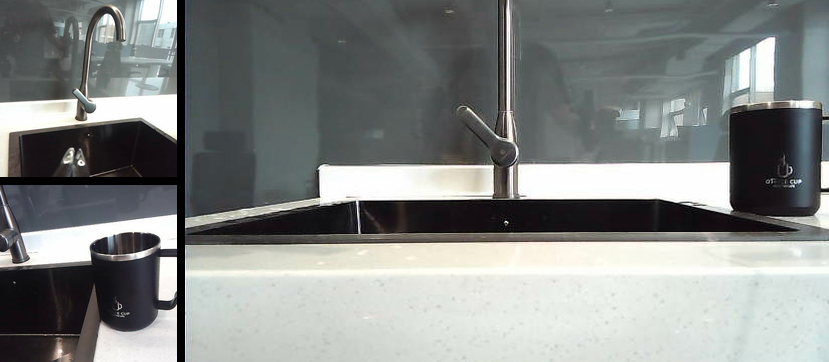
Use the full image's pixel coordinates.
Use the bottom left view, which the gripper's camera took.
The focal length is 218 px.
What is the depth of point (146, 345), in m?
0.266
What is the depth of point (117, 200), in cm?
55.5
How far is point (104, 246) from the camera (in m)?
0.300
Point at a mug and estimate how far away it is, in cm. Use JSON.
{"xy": [126, 284], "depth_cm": 25.5}
